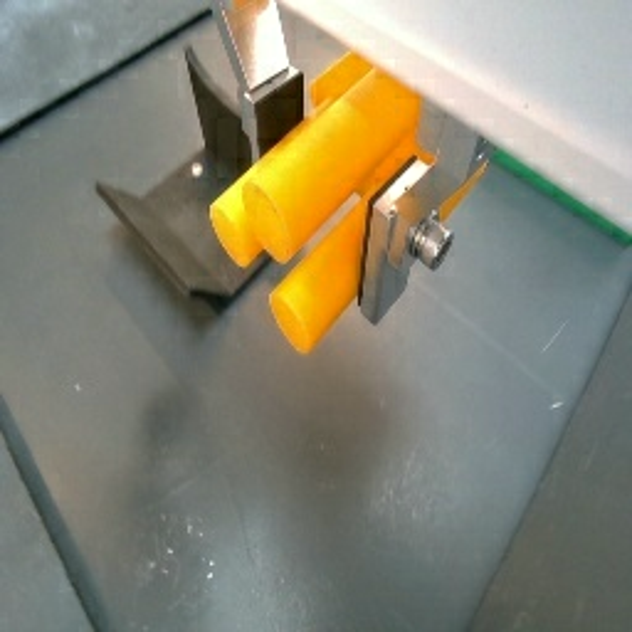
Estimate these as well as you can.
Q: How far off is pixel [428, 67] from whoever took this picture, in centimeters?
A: 7.4 cm
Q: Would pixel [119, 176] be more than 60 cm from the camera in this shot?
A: nope
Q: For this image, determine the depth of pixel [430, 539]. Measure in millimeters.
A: 206 mm
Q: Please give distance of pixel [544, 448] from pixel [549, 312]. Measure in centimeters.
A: 7.9 cm
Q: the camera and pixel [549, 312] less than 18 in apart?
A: yep
